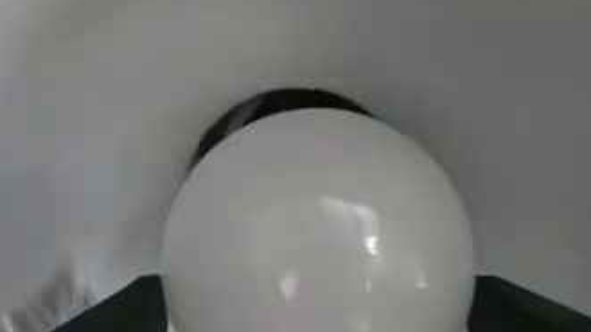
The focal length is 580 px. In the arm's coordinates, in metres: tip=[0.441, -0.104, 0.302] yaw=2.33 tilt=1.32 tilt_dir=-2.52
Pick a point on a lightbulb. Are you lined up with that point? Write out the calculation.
Lightbulb: pixel (315, 266)
Going straight down, the gripper lands at: (323, 301)
Gap right in the picture ≈ -0.010 m
Gap up in the picture ≈ -0.008 m (measured in the arm's xy plane; from this camera angle, the point appears above the landing spot)
Picture right, in the arm's axes = (cos(yaw), sin(yaw)) = (cos(2.33), sin(2.33)) = (-0.688, 0.725)
Picture up, in the arm's axes = (-sin(yaw), cos(yaw)) = (-0.725, -0.688)
Move = gap right × picture right + gap up × picture up = -0.010 × (-0.688, 0.725) + (-0.008) × (-0.725, -0.688) = (0.013, -0.002) m
New position = tip + move = (0.441, -0.104) + (0.013, -0.002) = (0.454, -0.106) m
Length of the move = √(0.013² + (-0.002)²) = 0.013 m
Lined up (within 0.02 m)? 0.013 < 0.02, so yes
